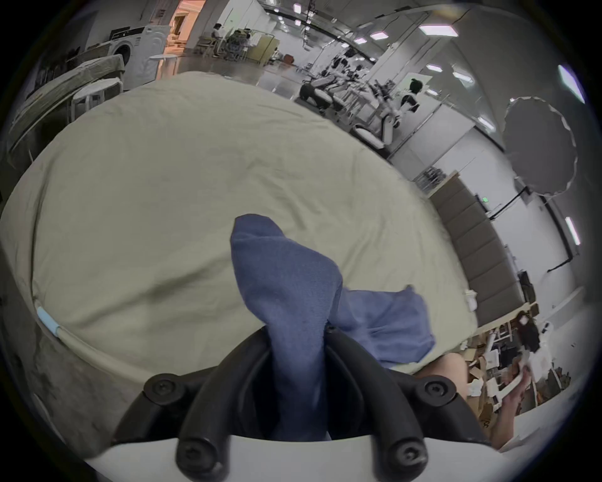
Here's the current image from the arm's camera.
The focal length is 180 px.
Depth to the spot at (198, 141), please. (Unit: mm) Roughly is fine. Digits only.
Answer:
295
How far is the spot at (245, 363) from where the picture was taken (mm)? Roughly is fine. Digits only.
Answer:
61
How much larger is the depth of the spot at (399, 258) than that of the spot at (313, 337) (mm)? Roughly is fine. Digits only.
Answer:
356
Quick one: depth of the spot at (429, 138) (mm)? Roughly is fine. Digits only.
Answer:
2294
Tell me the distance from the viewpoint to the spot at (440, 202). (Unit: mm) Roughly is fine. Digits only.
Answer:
1137
